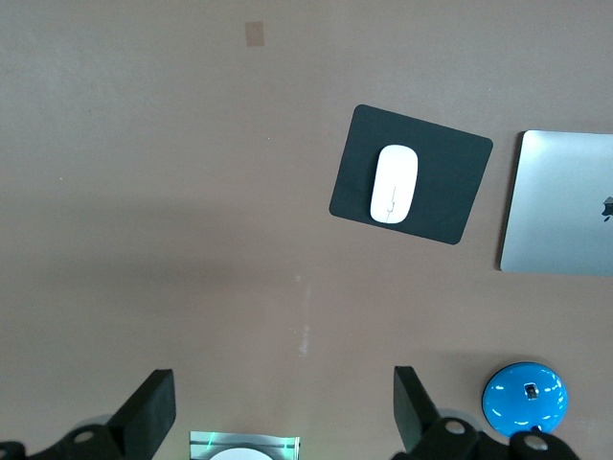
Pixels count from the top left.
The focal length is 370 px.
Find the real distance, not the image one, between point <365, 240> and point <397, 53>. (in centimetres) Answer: 26.5 cm
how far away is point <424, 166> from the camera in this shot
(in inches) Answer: 21.2 in
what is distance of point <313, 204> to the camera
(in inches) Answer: 21.7 in
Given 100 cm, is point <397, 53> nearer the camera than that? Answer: yes
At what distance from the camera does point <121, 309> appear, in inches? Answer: 23.2 in
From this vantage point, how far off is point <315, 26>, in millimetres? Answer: 493 mm
